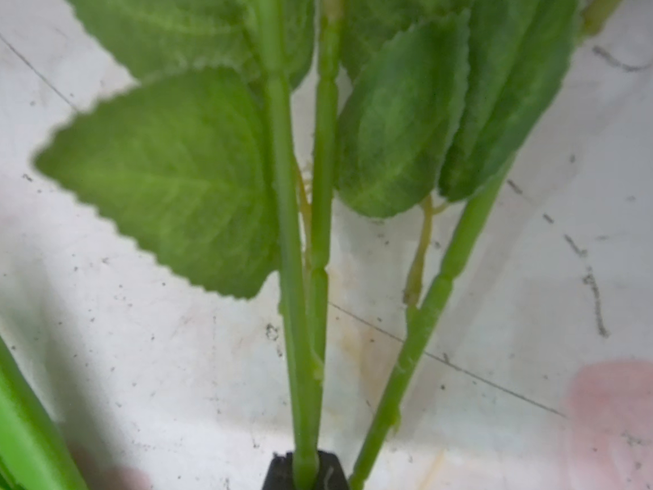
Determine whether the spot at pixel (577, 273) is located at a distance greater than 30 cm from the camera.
No

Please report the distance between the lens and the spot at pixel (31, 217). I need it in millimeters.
106 mm

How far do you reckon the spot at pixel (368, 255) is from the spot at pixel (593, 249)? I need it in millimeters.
58 mm

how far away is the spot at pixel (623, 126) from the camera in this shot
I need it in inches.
4.0 in

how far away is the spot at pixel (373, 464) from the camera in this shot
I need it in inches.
4.6 in

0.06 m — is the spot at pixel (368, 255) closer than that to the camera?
No

